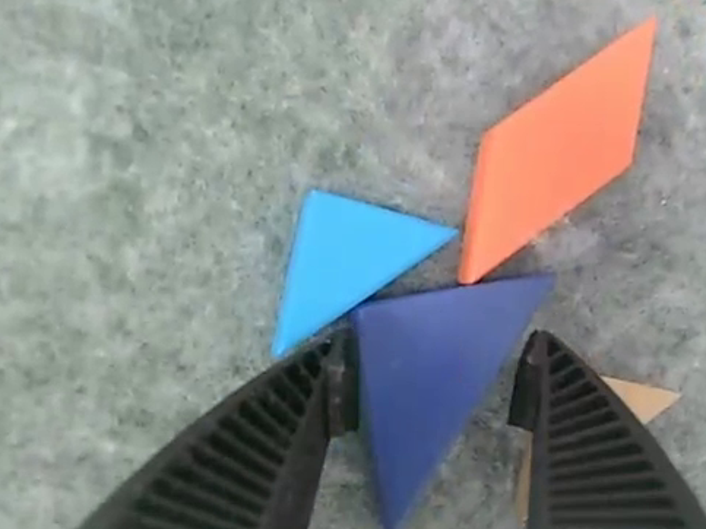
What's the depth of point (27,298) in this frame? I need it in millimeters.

About 132 millimeters

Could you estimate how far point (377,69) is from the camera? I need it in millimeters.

About 146 millimeters

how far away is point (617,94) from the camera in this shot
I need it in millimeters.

About 150 millimeters

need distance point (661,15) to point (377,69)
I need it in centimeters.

About 7.6 centimeters

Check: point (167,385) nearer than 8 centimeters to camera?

No

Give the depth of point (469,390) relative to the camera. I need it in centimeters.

About 14.3 centimeters

